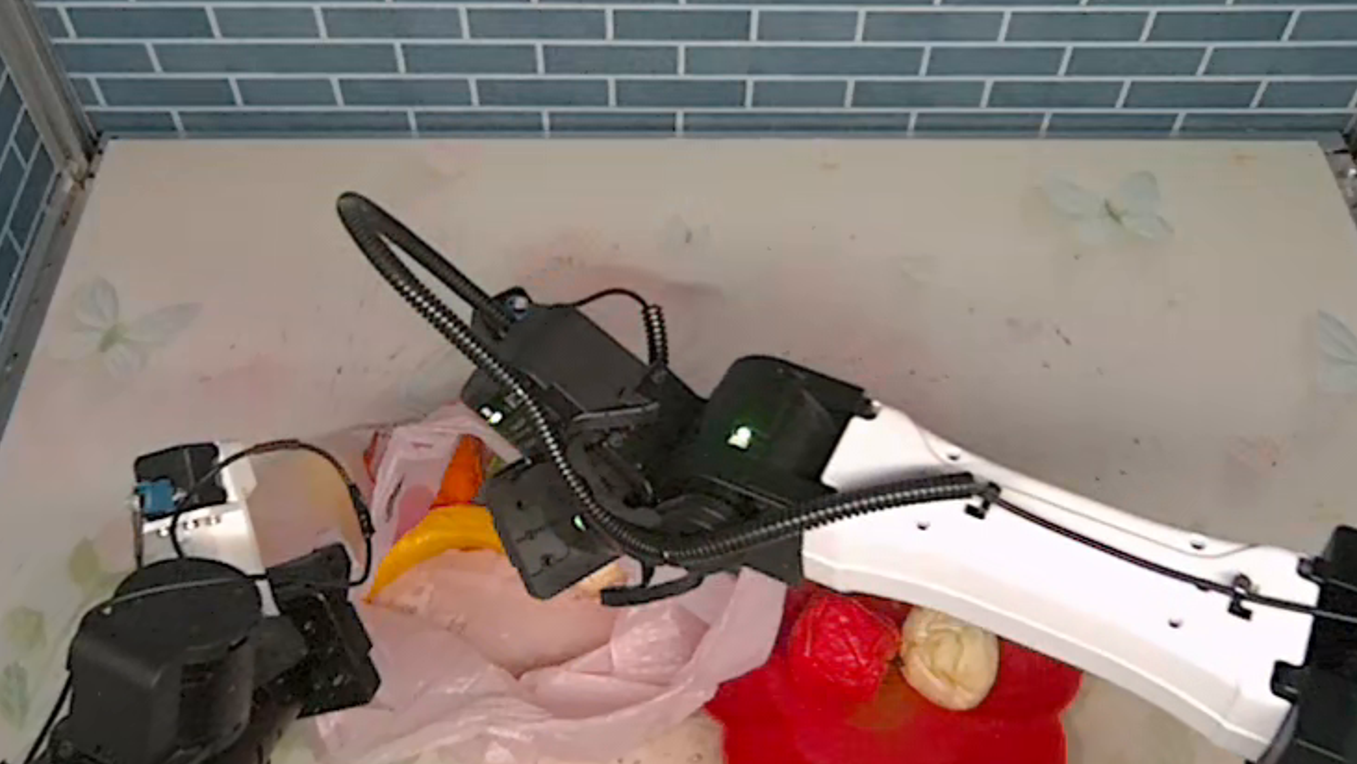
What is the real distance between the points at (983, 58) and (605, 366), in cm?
72.5
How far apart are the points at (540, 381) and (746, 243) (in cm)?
61.6
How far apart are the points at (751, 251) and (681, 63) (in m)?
0.181
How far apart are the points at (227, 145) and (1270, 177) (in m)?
0.941
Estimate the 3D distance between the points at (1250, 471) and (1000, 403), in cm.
18.9
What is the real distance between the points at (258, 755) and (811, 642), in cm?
38.9
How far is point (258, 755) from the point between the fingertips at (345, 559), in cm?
16.0
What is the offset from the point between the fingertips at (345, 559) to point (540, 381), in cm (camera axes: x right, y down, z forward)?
12.5, -11.3, -18.5
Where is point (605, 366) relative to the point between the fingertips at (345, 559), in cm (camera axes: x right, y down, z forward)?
15.0, -11.8, -16.5
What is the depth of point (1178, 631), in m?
0.477
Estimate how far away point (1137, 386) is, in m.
1.077
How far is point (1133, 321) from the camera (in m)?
1.119
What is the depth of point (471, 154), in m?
1.245
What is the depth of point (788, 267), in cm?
115.4
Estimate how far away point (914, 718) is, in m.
0.892
